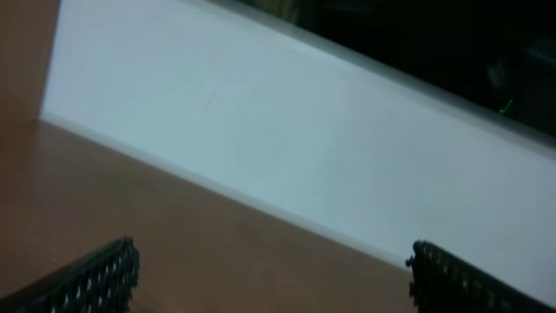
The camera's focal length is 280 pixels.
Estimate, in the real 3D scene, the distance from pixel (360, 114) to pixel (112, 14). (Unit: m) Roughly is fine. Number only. 0.56
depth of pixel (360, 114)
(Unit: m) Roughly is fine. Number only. 0.59
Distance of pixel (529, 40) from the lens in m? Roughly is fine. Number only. 0.63
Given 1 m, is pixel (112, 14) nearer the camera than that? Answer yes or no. yes
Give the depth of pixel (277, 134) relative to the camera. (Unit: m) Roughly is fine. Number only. 0.61
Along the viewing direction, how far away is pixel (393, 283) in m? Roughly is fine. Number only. 0.58
